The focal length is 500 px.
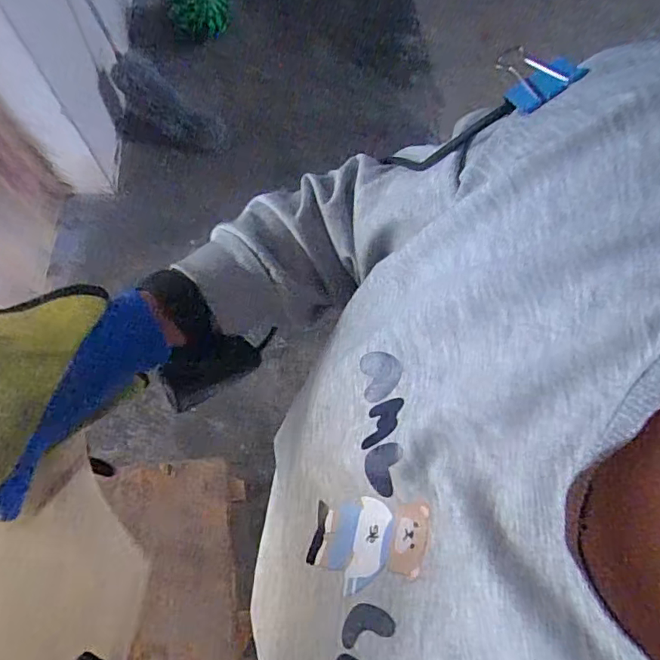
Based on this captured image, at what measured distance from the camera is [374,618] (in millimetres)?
207

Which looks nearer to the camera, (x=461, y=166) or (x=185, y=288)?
(x=461, y=166)

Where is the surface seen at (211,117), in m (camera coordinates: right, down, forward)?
(-0.360, -0.643, 1.517)

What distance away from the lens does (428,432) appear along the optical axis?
218 mm

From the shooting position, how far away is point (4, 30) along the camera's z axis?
1029 millimetres

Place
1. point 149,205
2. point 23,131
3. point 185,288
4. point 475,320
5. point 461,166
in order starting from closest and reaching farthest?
point 475,320 → point 461,166 → point 185,288 → point 23,131 → point 149,205

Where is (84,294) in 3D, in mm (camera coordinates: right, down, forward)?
(-150, -21, 307)

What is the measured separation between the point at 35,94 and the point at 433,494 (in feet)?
4.451

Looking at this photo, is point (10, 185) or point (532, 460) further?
point (10, 185)

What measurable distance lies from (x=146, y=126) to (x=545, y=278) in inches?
60.90

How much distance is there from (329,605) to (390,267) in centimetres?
17.7

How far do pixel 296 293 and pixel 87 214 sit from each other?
1.305 m

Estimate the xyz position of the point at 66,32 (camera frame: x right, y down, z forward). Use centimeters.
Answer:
(-62.6, -70.7, 119.3)

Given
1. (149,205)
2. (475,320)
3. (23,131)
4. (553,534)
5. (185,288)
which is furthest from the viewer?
(149,205)

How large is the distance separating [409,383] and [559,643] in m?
0.119

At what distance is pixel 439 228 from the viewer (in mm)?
259

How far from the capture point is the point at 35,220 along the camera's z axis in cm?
132.2

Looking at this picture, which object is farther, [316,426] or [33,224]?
[33,224]

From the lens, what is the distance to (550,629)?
157 mm

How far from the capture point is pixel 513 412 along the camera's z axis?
19.4 cm

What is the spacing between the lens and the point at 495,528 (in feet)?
0.612

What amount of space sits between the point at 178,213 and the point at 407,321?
56.89 inches

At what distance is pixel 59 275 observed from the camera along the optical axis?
142.7 centimetres
